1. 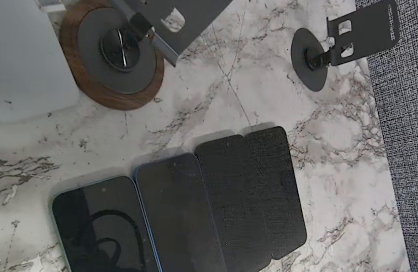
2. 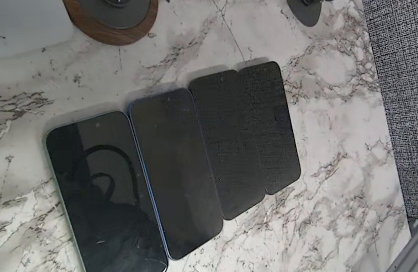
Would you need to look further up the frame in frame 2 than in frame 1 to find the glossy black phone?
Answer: yes
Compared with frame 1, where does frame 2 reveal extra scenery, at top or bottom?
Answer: bottom
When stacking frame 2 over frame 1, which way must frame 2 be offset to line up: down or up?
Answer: down
